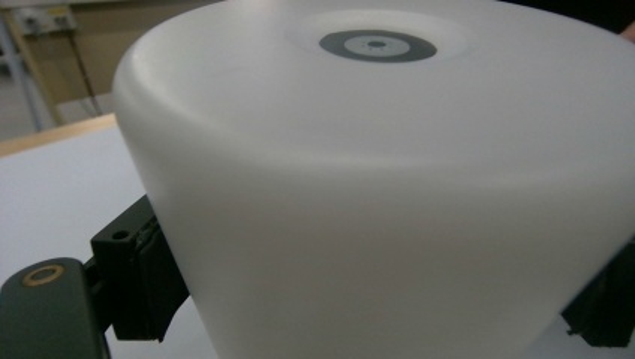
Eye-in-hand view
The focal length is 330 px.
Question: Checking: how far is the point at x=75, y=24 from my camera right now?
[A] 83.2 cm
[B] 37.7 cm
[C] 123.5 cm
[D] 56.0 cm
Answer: C

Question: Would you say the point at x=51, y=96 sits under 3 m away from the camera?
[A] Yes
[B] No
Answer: A

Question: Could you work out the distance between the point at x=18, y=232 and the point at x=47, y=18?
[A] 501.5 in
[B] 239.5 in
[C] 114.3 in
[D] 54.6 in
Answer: D

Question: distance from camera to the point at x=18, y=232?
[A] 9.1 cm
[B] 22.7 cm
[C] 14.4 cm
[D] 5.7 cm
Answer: B

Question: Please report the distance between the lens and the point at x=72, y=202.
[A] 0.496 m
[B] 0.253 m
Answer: B

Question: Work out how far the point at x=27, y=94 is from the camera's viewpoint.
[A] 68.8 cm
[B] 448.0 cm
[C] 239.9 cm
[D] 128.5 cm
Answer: D

